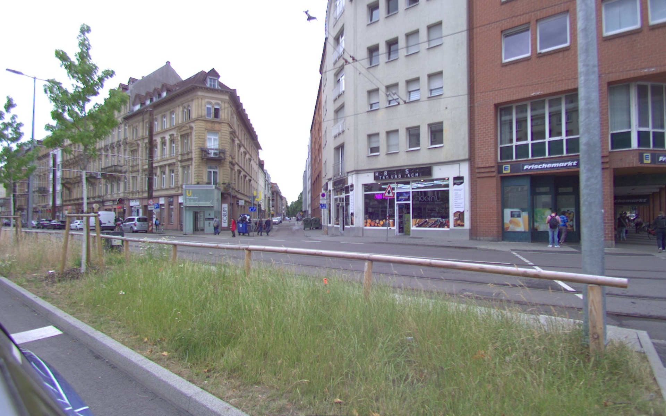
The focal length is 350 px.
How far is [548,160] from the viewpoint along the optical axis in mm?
17314

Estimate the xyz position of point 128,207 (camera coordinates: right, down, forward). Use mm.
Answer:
(-28020, 113, 48593)

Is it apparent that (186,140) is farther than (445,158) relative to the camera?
Yes

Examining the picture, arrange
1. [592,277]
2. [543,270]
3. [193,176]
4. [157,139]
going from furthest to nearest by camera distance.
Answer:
[157,139]
[193,176]
[543,270]
[592,277]

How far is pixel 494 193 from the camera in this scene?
18.6 meters

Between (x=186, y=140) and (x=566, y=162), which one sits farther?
(x=186, y=140)

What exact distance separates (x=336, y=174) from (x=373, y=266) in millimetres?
17864

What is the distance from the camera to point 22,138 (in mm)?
13912

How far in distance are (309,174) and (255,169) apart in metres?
11.2

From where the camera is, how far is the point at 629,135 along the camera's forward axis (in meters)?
15.6

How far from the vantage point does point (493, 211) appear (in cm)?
1869

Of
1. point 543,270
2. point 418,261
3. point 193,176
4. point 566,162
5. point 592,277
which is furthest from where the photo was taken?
point 193,176

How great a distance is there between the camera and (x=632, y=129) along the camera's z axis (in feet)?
50.8

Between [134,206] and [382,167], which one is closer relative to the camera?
[382,167]

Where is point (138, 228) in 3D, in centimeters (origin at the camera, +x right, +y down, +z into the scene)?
(-2022, 228, 3689)

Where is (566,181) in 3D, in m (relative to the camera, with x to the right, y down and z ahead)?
(12.79, -1.35, 18.58)

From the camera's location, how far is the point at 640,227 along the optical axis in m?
29.9

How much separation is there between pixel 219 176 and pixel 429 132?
25.3m

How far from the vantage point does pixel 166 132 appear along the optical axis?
139 feet

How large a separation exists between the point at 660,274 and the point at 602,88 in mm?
8451

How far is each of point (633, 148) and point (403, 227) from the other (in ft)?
45.5

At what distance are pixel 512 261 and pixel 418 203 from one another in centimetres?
1662

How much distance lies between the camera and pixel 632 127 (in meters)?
15.4
